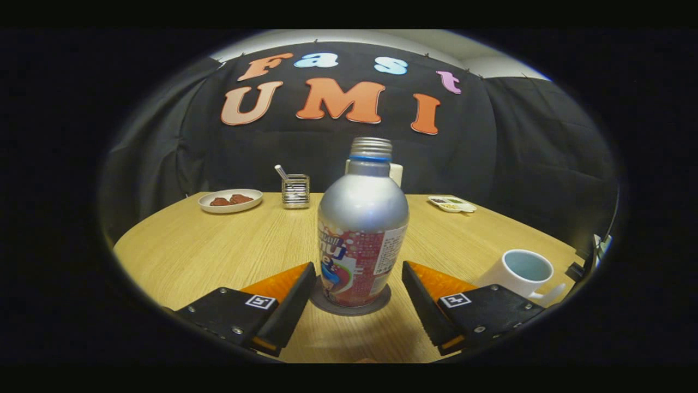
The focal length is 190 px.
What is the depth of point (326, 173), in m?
0.684
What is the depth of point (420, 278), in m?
0.115
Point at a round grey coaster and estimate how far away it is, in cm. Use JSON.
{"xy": [350, 307], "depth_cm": 13.7}
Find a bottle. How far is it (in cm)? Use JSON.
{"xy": [362, 228], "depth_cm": 9.8}
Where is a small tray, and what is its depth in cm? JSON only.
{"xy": [451, 203], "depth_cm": 56.7}
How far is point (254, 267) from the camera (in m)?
0.178
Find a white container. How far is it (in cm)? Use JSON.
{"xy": [396, 174], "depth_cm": 39.3}
